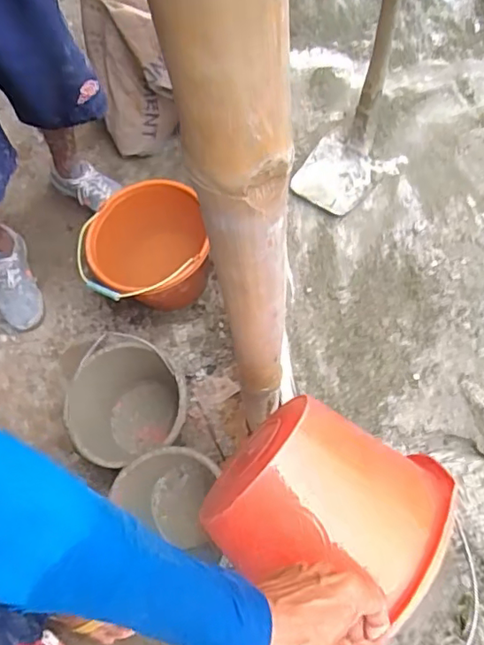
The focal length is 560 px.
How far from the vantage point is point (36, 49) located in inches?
36.46

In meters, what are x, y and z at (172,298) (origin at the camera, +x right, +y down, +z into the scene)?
(-0.154, -0.055, 1.272)

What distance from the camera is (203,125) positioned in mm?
265

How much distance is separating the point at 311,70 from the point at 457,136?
0.42 m

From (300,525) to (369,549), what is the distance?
0.206 feet

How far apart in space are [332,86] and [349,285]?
0.59m

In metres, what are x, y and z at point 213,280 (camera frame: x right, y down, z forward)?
(-0.068, -0.101, 1.362)

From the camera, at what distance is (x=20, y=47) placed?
91.5cm

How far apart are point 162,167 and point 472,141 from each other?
0.80m

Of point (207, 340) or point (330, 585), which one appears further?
point (207, 340)

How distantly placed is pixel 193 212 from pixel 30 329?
485mm

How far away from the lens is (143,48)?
1185mm

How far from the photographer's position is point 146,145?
147.9 cm

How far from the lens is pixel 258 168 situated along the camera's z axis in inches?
11.34

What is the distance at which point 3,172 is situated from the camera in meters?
1.03

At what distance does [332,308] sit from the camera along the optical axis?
1.20 metres

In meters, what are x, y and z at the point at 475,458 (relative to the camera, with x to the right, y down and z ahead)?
(0.439, 0.255, 1.061)

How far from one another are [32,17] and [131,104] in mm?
524

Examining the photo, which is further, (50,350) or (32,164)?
(32,164)

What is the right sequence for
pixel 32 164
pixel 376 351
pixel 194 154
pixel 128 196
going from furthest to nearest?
1. pixel 32 164
2. pixel 128 196
3. pixel 376 351
4. pixel 194 154

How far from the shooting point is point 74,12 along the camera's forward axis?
188.6 centimetres

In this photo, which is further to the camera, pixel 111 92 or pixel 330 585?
pixel 111 92

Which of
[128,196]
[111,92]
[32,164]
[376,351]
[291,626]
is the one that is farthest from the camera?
[32,164]
